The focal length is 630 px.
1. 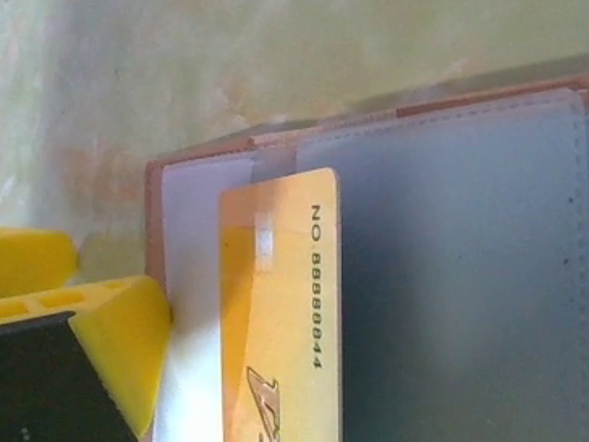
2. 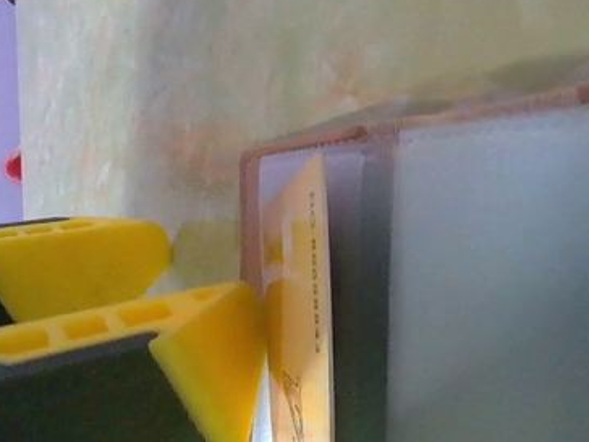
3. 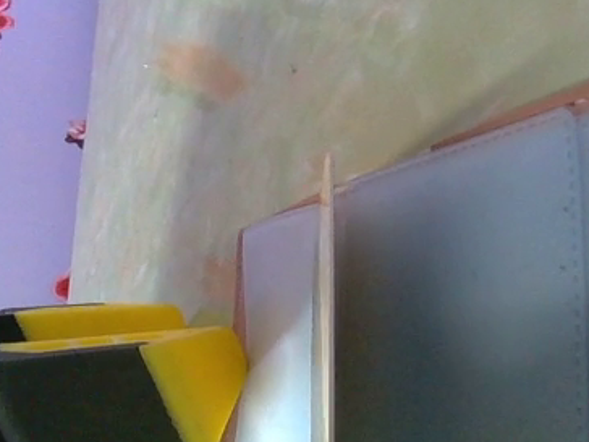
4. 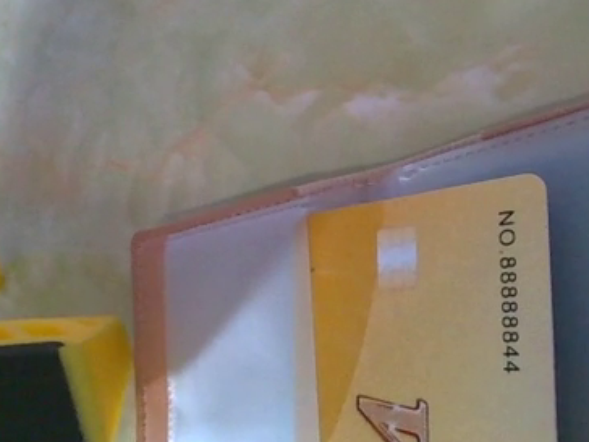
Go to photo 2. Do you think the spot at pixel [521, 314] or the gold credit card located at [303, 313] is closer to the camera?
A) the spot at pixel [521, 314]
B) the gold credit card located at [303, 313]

A) the spot at pixel [521, 314]

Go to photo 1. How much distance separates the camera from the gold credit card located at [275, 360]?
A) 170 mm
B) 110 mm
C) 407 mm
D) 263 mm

B) 110 mm

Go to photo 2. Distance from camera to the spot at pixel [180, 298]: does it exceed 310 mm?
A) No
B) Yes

A) No

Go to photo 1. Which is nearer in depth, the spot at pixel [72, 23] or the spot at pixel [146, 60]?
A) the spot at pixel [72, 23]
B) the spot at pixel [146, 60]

B) the spot at pixel [146, 60]

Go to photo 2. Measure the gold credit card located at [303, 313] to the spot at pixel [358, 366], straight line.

15 mm.

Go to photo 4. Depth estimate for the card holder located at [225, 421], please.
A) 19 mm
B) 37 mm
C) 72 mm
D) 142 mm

D) 142 mm

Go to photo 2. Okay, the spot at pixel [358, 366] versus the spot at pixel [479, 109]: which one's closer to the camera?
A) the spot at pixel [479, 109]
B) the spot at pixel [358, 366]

A) the spot at pixel [479, 109]

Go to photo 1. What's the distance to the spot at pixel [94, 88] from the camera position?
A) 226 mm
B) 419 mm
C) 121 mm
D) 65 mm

A) 226 mm

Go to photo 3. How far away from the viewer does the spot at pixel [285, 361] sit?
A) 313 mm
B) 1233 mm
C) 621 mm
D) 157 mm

D) 157 mm

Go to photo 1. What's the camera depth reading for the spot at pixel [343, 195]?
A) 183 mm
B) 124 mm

B) 124 mm

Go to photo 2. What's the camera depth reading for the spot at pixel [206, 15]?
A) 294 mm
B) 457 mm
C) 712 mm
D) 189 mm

D) 189 mm

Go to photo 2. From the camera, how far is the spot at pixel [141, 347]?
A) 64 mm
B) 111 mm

B) 111 mm

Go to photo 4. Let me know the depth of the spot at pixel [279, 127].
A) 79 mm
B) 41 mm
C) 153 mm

C) 153 mm

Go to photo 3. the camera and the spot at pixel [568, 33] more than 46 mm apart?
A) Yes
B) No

A) Yes

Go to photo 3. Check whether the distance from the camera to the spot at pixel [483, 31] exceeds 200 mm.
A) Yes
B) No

B) No

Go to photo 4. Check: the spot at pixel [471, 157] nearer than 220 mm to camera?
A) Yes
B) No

A) Yes

